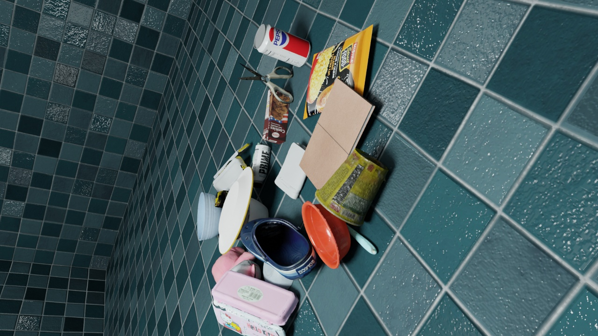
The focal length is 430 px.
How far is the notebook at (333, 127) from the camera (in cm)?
85.7
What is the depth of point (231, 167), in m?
1.292
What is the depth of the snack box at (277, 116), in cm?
112.0
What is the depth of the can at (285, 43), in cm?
107.9
